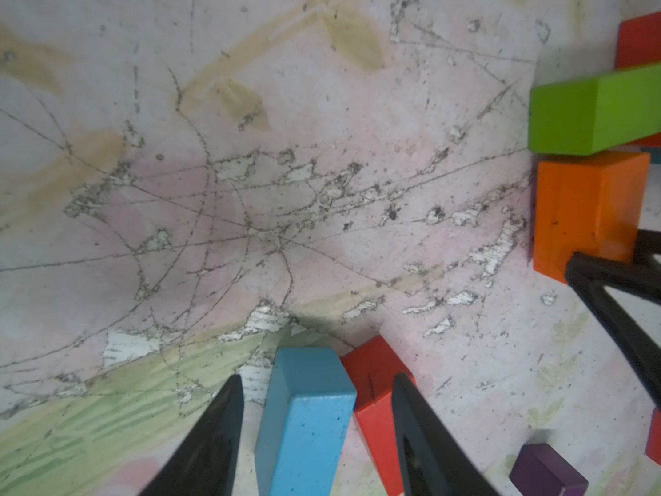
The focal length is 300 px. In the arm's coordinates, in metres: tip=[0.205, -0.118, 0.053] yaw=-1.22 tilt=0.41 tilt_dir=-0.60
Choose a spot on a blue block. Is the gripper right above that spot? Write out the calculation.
Blue block: at (306, 414)
Going straight down, the gripper lands at: (286, 321)
Offset right in the picture ≈ 0.000 m
Offset up in the picture ≈ -0.022 m
Picture right, in the arm's axes = (cos(yaw), sin(yaw)) = (cos(-1.22), sin(-1.22)) = (0.344, -0.939)
Picture up, in the arm's axes = (-sin(yaw), cos(yaw)) = (0.939, 0.344)
Move = offset right × picture right + offset up × picture up = 0.000 × (0.344, -0.939) + (-0.022) × (0.939, 0.344) = (-0.021, -0.008) m
Goal = tip + move = (0.205, -0.118) + (-0.021, -0.008) = (0.184, -0.126) m
Length of the move = √((-0.021)² + (-0.008)²) = 0.022 m
Lined up (within 0.02 m)? 0.022 ≥ 0.02, so no
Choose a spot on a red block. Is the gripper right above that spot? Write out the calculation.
Red block: at (373, 378)
Going straight down, the gripper lands at: (286, 321)
Offset right in the picture ≈ 0.034 m
Offset up in the picture ≈ -0.022 m
Picture right, in the arm's axes = (cos(yaw), sin(yaw)) = (cos(-1.22), sin(-1.22)) = (0.344, -0.939)
Picture up, in the arm's axes = (-sin(yaw), cos(yaw)) = (0.939, 0.344)
Move = offset right × picture right + offset up × picture up = 0.034 × (0.344, -0.939) + (-0.022) × (0.939, 0.344) = (-0.009, -0.039) m
Goal = tip + move = (0.205, -0.118) + (-0.009, -0.039) = (0.196, -0.157) m
Length of the move = √((-0.009)² + (-0.039)²) = 0.040 m
Lined up (within 0.02 m)? 0.040 ≥ 0.02, so no
